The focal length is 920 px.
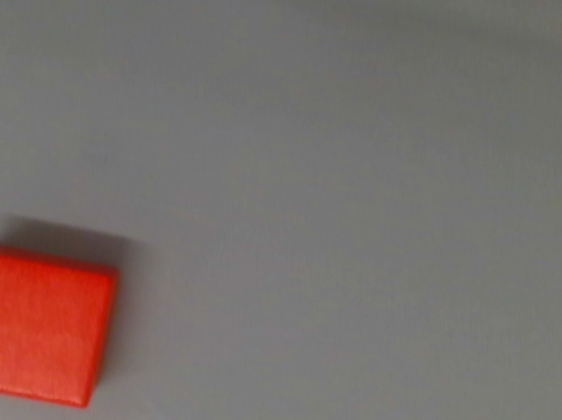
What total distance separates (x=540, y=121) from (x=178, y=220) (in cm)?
13.0

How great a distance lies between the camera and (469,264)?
324 millimetres

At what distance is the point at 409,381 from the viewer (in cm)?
32.4

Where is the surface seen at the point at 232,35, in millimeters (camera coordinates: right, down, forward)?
(-17, -61, 316)

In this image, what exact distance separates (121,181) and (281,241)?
5.9 cm

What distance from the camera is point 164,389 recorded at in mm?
320

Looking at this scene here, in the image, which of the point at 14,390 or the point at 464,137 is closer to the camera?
the point at 14,390

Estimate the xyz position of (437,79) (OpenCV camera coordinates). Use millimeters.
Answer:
(54, -45, 320)

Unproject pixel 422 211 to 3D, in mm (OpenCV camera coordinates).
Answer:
(49, 0, 322)

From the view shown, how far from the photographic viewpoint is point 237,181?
0.32 m

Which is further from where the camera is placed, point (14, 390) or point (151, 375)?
point (151, 375)

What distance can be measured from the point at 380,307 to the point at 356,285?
0.01 meters

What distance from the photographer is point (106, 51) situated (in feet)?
1.03

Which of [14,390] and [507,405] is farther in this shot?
[507,405]

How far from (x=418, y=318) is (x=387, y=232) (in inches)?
1.24

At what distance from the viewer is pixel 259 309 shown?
0.32 metres

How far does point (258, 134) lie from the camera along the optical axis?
318 mm

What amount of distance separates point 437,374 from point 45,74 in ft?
0.56

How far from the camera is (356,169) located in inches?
12.62

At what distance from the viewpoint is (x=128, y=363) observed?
0.32m
